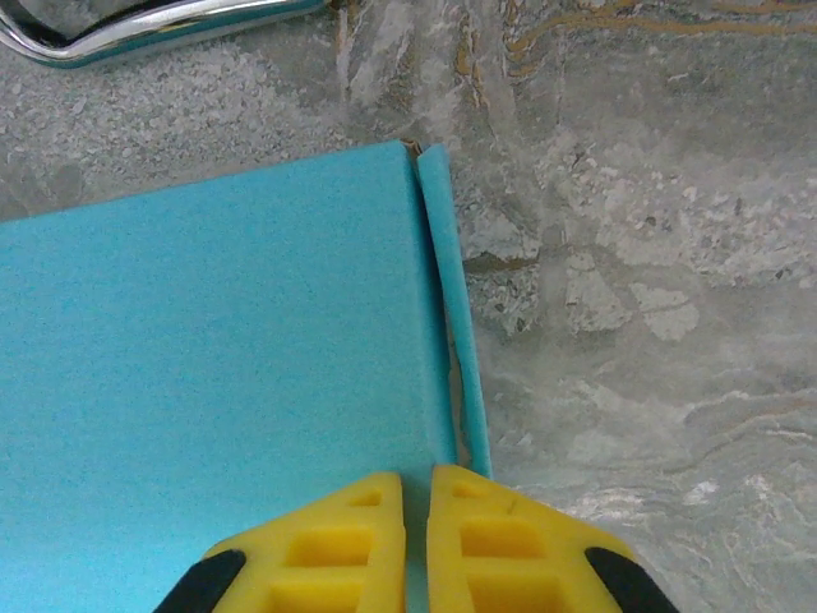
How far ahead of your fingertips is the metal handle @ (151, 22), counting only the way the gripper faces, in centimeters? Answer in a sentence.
In the gripper's forward direction, the gap from the tips to the metal handle @ (151, 22) measures 7.6 centimeters.

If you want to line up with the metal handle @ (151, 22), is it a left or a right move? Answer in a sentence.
Horizontally, the metal handle @ (151, 22) is offset from the gripper to the left.

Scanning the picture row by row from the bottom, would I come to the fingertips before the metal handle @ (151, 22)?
Yes.

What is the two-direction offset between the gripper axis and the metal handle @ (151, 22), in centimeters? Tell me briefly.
The gripper should go 6.7 centimeters left and 8.4 centimeters up.

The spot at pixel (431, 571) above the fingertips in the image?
No.

